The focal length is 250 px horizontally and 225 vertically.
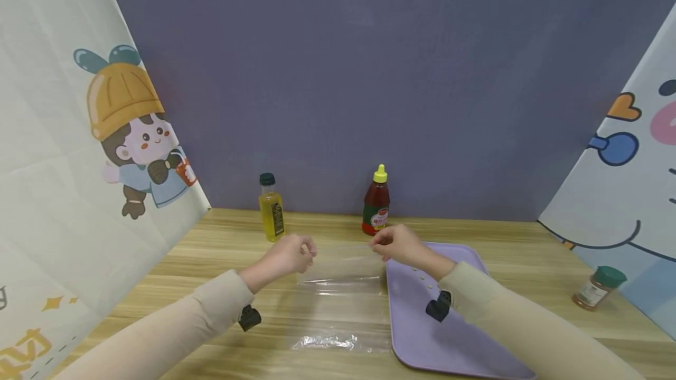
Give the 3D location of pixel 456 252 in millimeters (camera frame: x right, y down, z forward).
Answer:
(291, 167, 595)

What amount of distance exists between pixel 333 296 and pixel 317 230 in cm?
21.9

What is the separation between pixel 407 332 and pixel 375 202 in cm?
31.0

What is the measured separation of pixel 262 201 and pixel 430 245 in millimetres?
434

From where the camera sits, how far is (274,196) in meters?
0.582

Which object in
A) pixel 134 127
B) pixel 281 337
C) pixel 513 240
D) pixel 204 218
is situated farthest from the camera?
pixel 204 218

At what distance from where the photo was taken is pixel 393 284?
1.690ft

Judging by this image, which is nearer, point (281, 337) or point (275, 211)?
point (281, 337)

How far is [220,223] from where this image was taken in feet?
2.325

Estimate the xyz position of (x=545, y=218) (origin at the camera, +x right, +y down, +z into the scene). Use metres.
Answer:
(0.608, 0.091, 0.714)

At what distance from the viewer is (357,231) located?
0.678 meters

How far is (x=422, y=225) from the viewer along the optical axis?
2.397 ft

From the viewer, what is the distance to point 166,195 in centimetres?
60.3

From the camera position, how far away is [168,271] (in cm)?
54.6

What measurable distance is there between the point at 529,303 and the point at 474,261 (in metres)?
0.272

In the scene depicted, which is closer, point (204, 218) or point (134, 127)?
point (134, 127)

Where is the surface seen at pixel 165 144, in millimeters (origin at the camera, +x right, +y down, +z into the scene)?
(-404, -121, 587)

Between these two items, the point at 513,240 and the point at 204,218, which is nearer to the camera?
the point at 513,240

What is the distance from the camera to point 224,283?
32.2cm

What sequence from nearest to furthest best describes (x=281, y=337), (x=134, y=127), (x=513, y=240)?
(x=281, y=337), (x=134, y=127), (x=513, y=240)

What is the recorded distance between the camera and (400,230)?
43.2cm

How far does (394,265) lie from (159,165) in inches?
24.06

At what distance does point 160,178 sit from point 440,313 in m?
0.657
